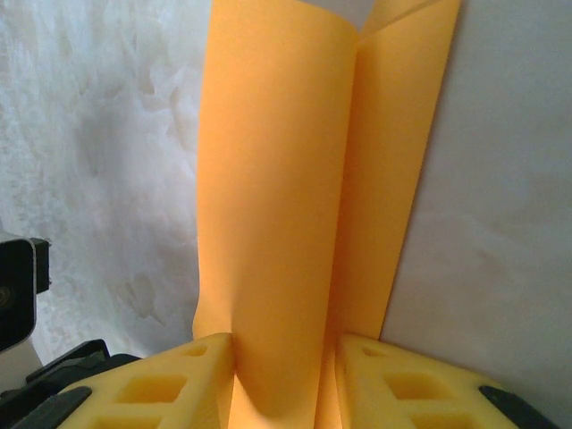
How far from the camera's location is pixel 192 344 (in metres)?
0.08

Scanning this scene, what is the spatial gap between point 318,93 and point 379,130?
0.047ft

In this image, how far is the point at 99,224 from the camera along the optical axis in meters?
0.21

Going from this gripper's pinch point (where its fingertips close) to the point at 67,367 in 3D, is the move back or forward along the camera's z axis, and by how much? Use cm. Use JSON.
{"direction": "forward", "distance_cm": 5.4}

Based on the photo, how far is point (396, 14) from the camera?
0.07 metres

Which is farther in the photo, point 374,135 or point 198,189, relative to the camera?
point 198,189

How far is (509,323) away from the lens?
64 millimetres

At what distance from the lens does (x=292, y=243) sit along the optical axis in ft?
0.26

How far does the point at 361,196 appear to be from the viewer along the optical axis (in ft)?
0.25

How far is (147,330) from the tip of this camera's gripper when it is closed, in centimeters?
12.9

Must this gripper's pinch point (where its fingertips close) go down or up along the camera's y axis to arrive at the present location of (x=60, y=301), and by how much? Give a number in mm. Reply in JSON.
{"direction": "down", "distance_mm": 49}

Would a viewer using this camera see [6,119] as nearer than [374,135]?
No

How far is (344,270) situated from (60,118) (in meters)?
0.23

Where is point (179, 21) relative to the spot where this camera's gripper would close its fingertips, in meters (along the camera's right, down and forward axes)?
(-0.036, -0.101, 0.023)

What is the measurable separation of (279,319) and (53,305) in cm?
40.1

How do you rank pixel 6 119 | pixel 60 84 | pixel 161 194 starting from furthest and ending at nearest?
pixel 6 119 → pixel 60 84 → pixel 161 194

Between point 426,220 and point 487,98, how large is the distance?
25 mm

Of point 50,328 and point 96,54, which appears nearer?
point 96,54

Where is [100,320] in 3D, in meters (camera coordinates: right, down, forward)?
(-0.138, 0.076, 0.259)

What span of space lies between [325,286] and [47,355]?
56.3 centimetres

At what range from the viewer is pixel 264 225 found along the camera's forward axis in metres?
0.08

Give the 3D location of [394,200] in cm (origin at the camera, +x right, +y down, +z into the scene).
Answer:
(2.3, -0.4, 7.3)

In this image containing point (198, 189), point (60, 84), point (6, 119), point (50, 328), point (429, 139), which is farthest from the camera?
point (50, 328)

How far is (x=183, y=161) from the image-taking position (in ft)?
0.43

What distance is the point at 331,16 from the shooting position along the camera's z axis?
0.07 meters

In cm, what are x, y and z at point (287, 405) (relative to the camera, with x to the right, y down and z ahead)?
(0.0, 4.8, 9.0)

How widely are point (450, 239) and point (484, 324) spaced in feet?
0.06
